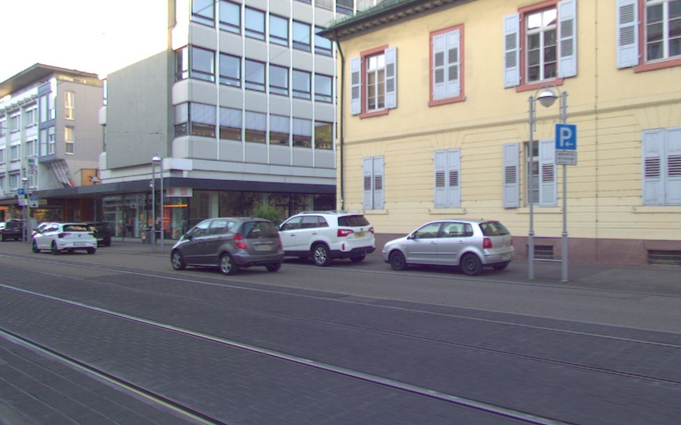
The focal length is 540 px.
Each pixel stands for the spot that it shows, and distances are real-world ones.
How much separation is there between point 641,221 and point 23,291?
14.9m

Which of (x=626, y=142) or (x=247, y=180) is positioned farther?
(x=247, y=180)

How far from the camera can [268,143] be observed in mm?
35488

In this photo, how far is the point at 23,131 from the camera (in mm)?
52928

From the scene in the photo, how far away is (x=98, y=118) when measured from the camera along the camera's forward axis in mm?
48661

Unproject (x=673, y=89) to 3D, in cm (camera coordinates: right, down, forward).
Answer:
(879, -315, 1365)

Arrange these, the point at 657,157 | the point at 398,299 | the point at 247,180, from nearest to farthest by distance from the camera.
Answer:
1. the point at 398,299
2. the point at 657,157
3. the point at 247,180

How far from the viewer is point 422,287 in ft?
39.8

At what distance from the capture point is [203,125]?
32684 millimetres

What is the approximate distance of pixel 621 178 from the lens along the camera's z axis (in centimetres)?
1459

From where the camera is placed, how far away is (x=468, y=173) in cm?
1821

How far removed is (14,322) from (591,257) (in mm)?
13759

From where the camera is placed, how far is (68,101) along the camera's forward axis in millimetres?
47374

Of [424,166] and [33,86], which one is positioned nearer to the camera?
[424,166]

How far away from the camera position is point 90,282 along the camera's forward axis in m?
13.1

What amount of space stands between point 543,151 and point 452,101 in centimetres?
431

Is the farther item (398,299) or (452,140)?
(452,140)

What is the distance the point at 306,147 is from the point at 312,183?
2501 millimetres

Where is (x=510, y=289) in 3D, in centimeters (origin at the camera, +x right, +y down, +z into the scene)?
(364, 161, 1137)

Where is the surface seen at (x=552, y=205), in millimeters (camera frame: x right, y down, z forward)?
(6429, -186, 16032)

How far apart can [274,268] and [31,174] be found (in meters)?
42.3

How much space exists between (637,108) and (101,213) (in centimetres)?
3654

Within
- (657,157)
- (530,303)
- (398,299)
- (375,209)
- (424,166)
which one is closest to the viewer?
(530,303)
